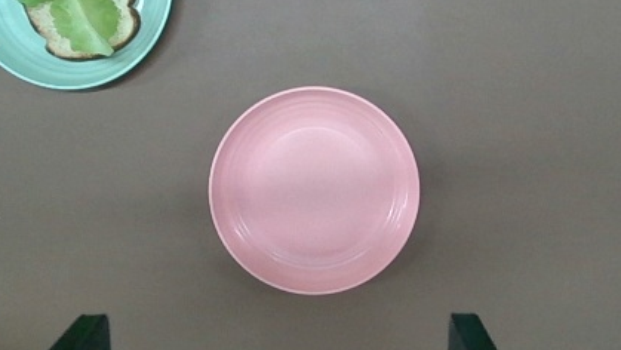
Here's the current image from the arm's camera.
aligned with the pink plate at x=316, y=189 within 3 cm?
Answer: No.
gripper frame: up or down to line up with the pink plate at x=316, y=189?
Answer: Down.
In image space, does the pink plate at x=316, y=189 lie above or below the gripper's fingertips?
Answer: Above.
